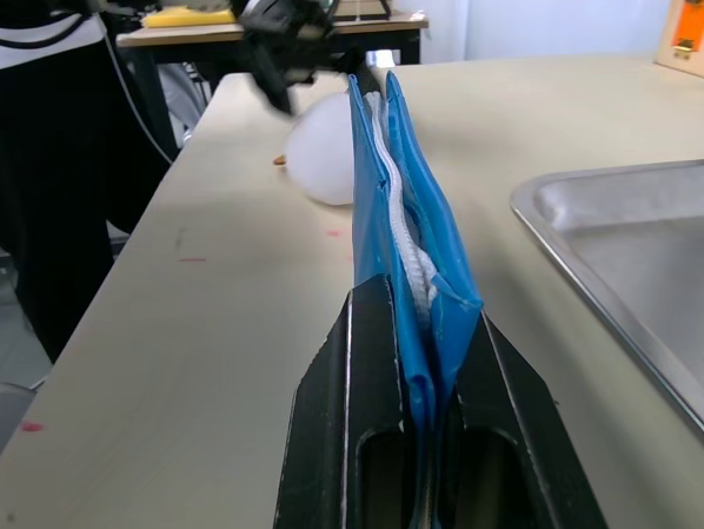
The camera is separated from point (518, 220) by 25.7 centimetres.
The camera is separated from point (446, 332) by 6.8 centimetres.
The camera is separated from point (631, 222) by 25.4 centimetres.
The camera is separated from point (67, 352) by 19.7 centimetres.
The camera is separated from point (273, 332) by 19.5 centimetres.
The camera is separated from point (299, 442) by 5.9 centimetres.
